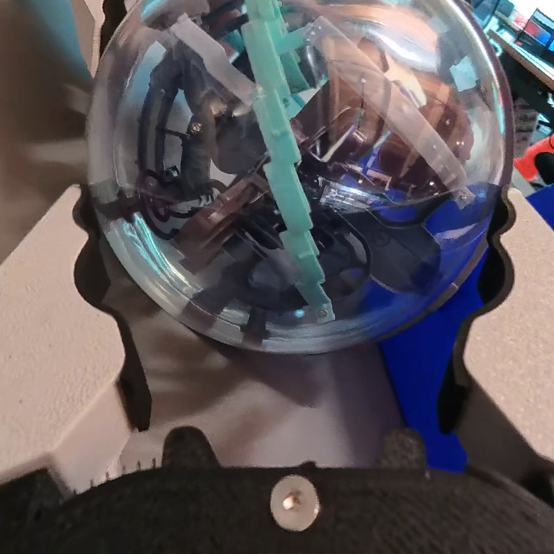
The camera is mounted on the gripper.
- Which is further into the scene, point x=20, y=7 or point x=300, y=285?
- Point x=20, y=7
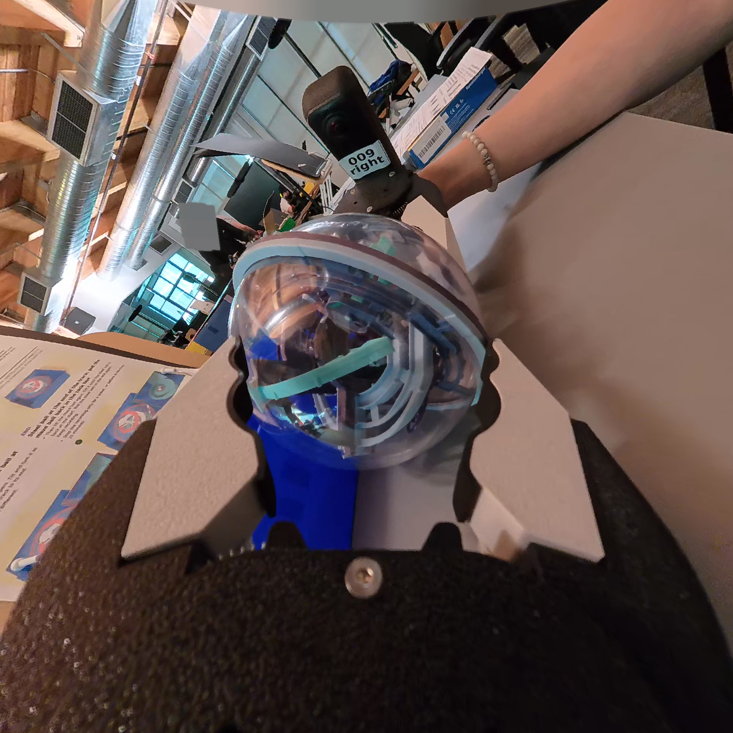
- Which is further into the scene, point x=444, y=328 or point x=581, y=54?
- Point x=581, y=54
